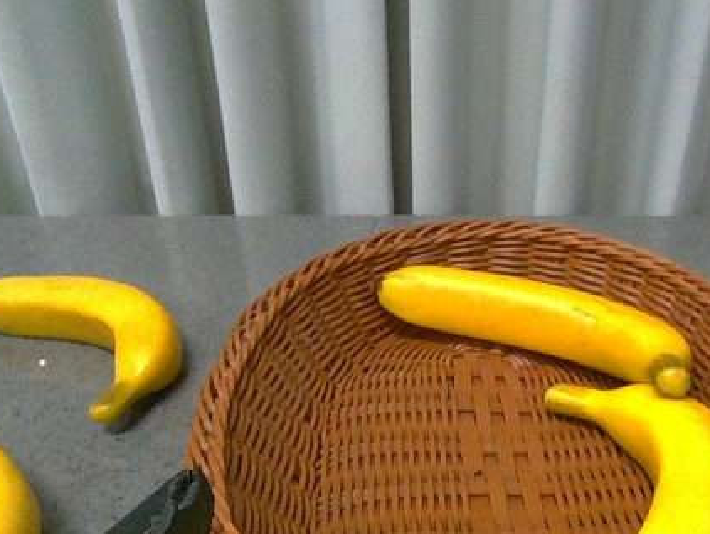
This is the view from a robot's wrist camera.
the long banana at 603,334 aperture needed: 1.5 inches
